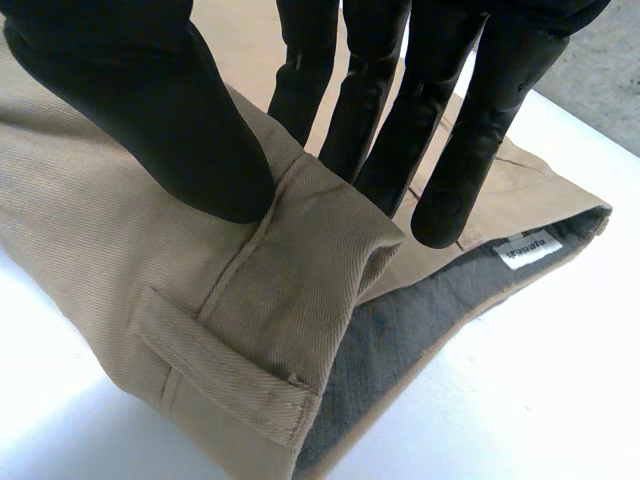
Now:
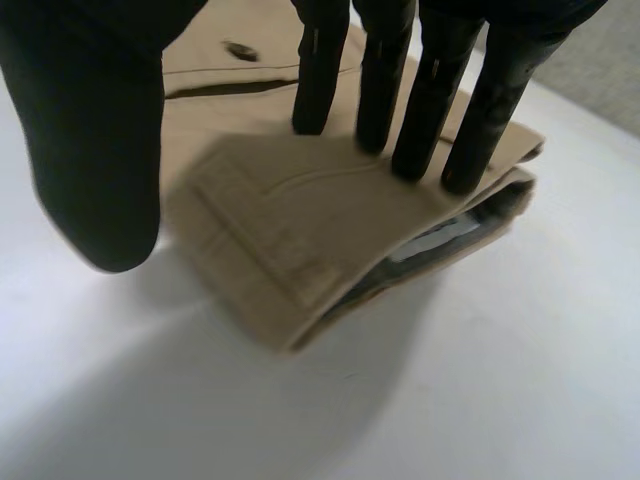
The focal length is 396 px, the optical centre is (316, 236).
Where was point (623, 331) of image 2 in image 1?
out of view
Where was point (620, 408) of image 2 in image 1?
out of view
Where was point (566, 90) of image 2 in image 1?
[631, 143]
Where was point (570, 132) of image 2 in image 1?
[635, 187]
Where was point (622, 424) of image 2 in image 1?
out of view
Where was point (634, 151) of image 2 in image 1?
out of view
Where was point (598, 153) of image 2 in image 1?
out of view
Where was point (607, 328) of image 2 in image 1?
out of view
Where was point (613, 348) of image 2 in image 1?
out of view
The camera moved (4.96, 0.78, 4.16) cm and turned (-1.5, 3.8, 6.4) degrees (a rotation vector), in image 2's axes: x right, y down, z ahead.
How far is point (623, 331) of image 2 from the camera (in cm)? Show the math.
Same point in image 1: out of view, so can't triangulate
Depth ≈ 18.7 cm
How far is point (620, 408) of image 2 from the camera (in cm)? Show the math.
Same point in image 1: out of view, so can't triangulate
Depth ≈ 15.2 cm
